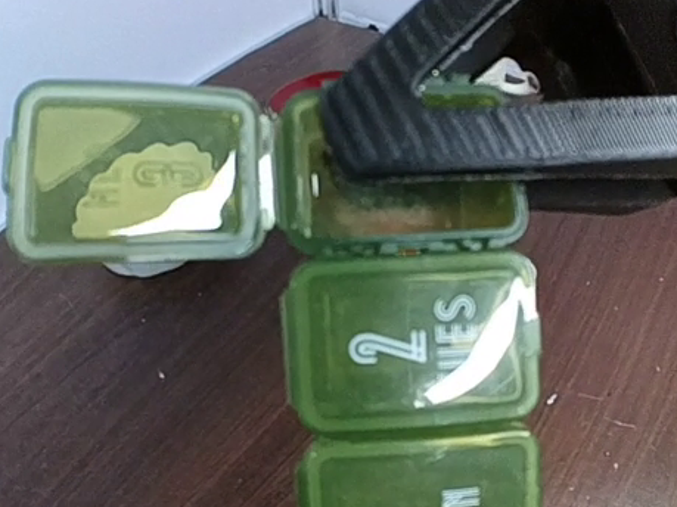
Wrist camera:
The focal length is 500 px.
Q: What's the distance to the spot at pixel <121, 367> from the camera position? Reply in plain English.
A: Looks like 34.0 centimetres.
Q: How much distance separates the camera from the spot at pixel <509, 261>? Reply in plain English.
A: It's 7.7 centimetres away.
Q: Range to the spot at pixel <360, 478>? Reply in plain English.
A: The spot at pixel <360, 478> sits about 7.4 centimetres away.
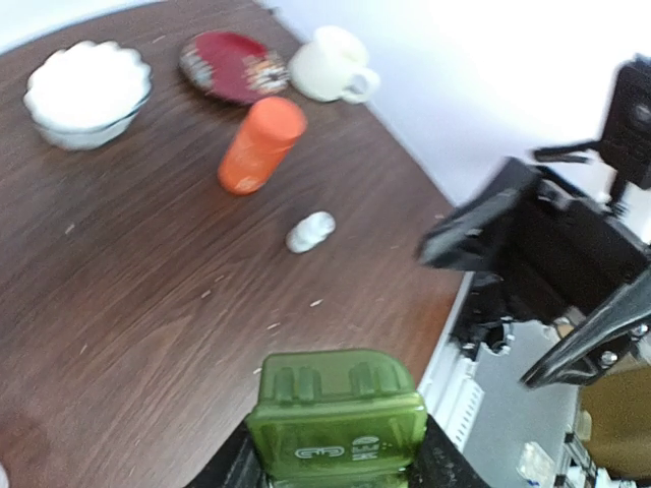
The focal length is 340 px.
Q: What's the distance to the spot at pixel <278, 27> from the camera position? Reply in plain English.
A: Looks like 53.4 centimetres.
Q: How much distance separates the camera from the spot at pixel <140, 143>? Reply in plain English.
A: It's 32.4 centimetres away.
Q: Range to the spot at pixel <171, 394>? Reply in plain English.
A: The spot at pixel <171, 394> sits about 26.3 centimetres away.
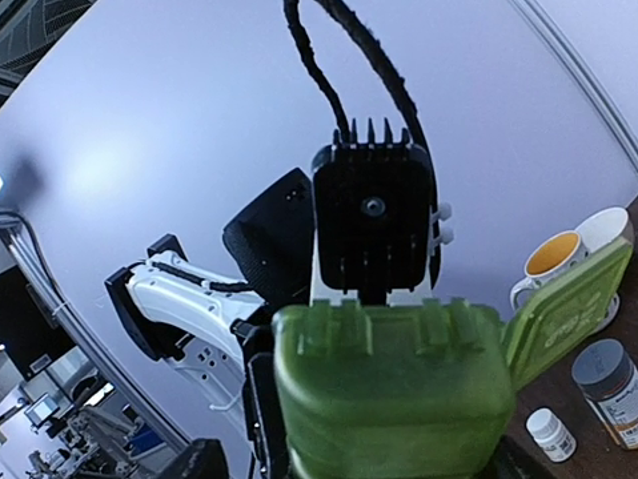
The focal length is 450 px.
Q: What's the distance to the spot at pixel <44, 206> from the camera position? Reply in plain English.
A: Looks like 74.1 centimetres.
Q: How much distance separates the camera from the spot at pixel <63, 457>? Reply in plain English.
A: It's 335.9 centimetres away.
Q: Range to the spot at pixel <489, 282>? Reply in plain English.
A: The spot at pixel <489, 282> sits about 74.5 centimetres away.
